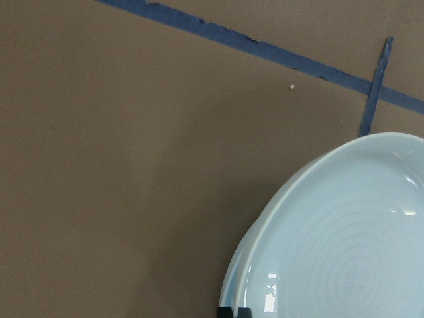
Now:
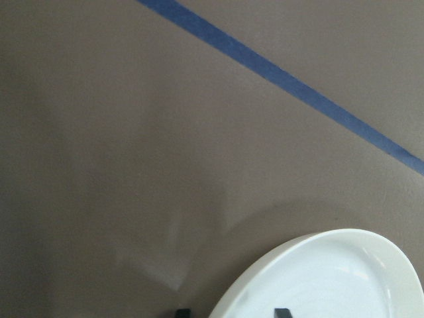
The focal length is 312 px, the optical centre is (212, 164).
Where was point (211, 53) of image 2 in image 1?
out of view
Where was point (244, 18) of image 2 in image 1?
out of view
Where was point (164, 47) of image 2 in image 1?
out of view
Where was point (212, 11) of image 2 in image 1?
out of view
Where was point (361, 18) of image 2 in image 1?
out of view
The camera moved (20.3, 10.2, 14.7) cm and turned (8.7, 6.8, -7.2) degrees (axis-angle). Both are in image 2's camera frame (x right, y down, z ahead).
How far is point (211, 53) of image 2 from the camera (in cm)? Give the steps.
Same point in image 1: out of view, so can't triangulate
Estimated depth: about 14.8 cm
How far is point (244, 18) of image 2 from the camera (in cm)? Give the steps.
Same point in image 1: out of view, so can't triangulate
Estimated depth: about 15.6 cm
